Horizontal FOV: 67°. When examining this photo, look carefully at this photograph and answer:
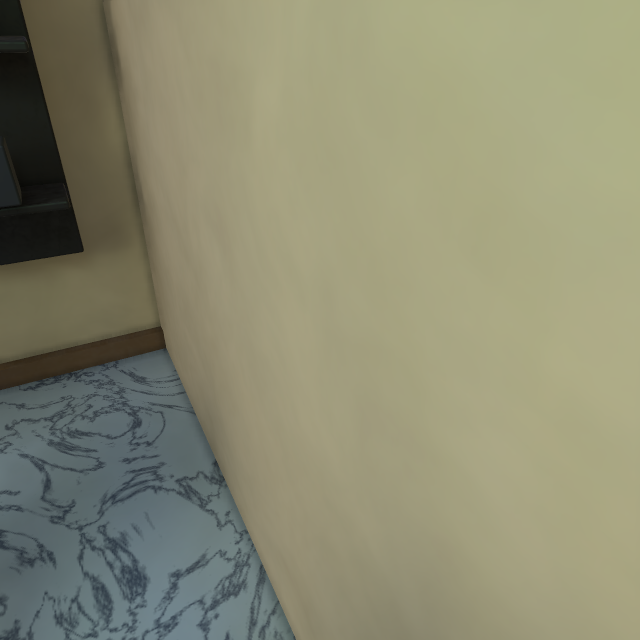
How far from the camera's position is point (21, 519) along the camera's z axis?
1563mm

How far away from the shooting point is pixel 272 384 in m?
0.93

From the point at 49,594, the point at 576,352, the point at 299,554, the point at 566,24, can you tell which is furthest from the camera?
the point at 49,594

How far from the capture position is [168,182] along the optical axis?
1364 mm

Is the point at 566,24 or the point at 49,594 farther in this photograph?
the point at 49,594

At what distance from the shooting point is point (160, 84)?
46.07 inches

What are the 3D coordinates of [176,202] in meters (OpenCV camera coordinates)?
(-0.398, -0.326, 1.331)

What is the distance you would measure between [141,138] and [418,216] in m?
1.44

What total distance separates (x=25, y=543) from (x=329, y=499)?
123.0 cm

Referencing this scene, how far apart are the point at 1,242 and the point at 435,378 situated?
180.9 centimetres

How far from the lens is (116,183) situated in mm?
1935

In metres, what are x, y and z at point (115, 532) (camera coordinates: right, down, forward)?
(-0.654, 0.680, 1.535)

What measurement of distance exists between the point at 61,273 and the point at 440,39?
2024mm

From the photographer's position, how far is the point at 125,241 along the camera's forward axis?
81.36 inches

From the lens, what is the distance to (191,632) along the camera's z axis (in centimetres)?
129.6

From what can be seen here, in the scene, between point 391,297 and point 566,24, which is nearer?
point 566,24

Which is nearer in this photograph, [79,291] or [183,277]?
[183,277]

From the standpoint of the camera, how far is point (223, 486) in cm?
169.4

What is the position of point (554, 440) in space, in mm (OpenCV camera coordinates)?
(170, 87, 348)

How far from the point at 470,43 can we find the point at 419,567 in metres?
0.55

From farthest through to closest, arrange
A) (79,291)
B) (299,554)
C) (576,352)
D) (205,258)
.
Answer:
(79,291) > (205,258) > (299,554) > (576,352)

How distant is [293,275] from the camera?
2.327 ft

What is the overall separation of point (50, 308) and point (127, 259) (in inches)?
14.99
